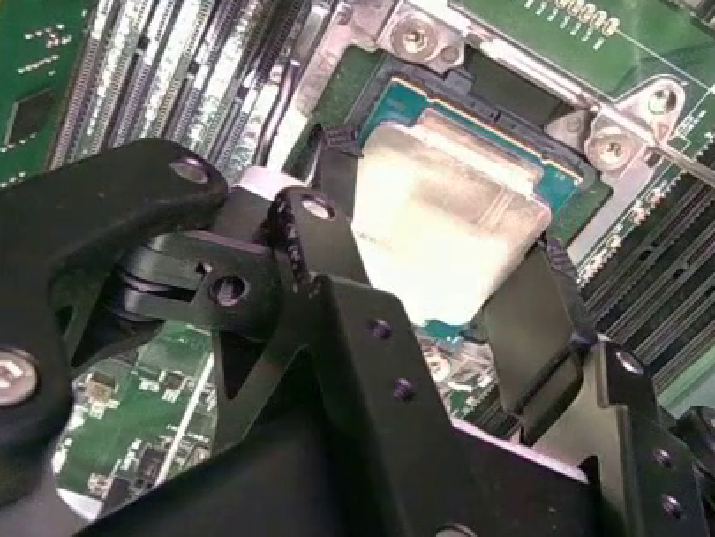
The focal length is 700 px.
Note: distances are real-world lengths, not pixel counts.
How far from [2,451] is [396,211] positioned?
3.83 inches

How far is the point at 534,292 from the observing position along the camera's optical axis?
0.462ft

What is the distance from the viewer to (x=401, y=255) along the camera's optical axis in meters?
0.150

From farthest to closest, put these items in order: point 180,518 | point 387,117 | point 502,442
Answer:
point 387,117 → point 502,442 → point 180,518

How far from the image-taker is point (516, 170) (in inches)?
5.52

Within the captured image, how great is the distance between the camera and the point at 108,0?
13.1 centimetres

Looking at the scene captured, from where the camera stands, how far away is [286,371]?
9.3 centimetres

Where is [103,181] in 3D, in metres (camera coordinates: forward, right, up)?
(0.093, -0.033, 0.011)

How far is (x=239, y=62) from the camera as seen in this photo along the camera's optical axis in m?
0.138

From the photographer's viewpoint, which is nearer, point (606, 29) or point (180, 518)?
point (180, 518)

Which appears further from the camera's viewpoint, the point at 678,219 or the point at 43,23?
the point at 678,219

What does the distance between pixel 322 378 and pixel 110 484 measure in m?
0.165

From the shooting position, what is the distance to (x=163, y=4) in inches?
5.20

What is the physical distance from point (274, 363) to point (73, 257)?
31mm

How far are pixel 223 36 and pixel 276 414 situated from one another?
77mm

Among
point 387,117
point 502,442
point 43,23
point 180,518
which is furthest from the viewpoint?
point 387,117

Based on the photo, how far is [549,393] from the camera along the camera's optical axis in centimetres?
12.2

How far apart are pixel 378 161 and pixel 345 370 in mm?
69

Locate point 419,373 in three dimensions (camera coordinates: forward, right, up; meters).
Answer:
(0.082, 0.007, -0.012)

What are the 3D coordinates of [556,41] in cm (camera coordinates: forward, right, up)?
(13.4, 3.9, 4.4)

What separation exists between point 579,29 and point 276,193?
6.6cm

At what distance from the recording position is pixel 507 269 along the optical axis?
0.151m

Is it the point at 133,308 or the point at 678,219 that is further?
the point at 678,219
